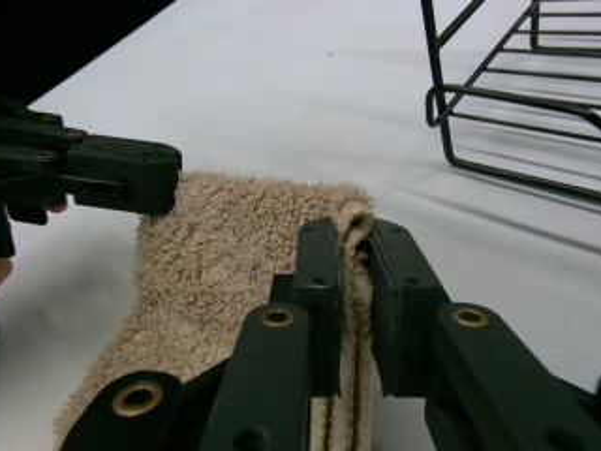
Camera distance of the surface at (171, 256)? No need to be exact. 17 cm
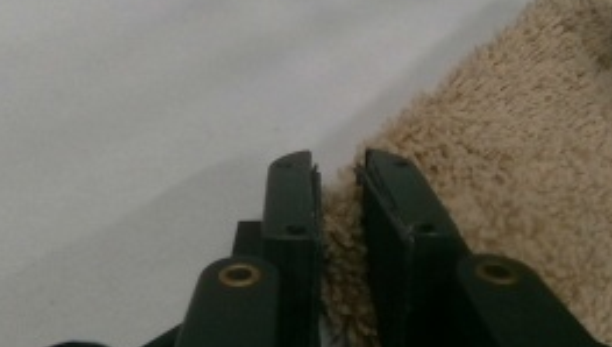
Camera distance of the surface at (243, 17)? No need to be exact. 14 cm
